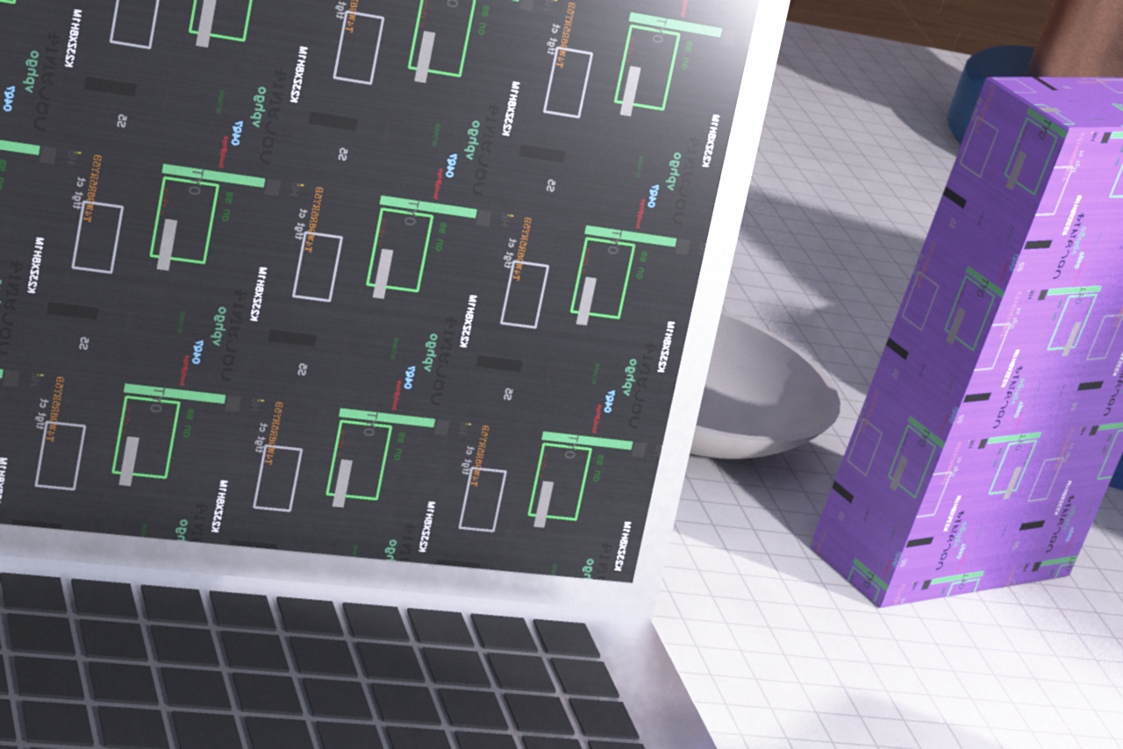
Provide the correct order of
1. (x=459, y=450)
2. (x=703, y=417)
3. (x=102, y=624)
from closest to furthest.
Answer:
(x=102, y=624) → (x=459, y=450) → (x=703, y=417)

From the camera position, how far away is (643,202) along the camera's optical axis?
2.487ft

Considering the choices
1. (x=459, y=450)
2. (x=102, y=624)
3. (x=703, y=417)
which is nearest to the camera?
(x=102, y=624)

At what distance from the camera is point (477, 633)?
75.7 cm

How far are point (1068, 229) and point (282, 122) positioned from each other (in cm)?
24.7

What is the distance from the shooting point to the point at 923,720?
2.651ft

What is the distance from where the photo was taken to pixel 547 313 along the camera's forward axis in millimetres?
757

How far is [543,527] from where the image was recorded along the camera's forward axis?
0.775 meters

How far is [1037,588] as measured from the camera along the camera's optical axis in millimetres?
905

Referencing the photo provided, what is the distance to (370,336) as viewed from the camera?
0.742 meters

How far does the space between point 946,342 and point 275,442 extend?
218mm

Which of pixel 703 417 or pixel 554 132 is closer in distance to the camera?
pixel 554 132

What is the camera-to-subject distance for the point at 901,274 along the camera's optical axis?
1.122m

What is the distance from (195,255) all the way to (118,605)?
0.312 ft

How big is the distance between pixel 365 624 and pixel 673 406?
0.362 feet

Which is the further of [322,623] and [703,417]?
[703,417]

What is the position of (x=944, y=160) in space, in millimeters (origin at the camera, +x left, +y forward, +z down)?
(-179, 1264, -100)

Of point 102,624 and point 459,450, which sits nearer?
point 102,624

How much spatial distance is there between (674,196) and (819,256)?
36.0cm

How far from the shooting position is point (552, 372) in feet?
2.502

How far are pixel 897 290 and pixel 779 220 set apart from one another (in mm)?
64

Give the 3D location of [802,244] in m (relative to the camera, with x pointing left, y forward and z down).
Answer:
(-0.100, 1.120, -0.054)

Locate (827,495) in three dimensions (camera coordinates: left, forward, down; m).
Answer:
(-0.091, 0.922, 0.041)
